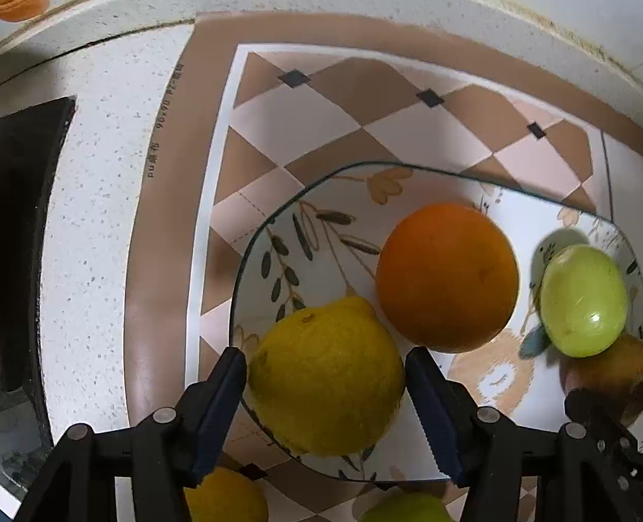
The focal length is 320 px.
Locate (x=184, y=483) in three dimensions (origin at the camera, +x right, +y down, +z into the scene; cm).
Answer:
(-3.5, 5.6, 6.0)

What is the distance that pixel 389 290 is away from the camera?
121 millimetres

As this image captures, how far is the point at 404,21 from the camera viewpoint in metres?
0.166

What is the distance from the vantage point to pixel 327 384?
0.321 feet

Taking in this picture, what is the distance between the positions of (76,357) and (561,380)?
0.322 m

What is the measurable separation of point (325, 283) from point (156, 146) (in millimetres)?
129

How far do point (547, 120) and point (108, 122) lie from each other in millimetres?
306

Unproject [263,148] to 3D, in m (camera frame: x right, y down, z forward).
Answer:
(-0.032, -0.062, 0.165)

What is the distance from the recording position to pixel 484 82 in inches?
6.69

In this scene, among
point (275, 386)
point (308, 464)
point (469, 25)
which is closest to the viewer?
point (275, 386)

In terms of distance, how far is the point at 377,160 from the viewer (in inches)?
6.53

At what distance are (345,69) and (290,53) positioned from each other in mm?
36

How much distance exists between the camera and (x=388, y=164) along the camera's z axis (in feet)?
0.454

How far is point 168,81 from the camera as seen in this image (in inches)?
6.56

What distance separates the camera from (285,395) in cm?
10.0

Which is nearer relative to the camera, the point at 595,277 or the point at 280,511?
the point at 595,277

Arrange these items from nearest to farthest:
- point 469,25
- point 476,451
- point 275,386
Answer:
point 476,451 < point 275,386 < point 469,25

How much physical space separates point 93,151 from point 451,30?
0.256 meters

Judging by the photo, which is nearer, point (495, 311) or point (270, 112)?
point (495, 311)

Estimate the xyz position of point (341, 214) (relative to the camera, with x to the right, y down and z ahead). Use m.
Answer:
(0.009, -0.022, 0.149)

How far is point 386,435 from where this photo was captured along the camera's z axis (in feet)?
0.492

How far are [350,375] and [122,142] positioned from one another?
7.45 inches
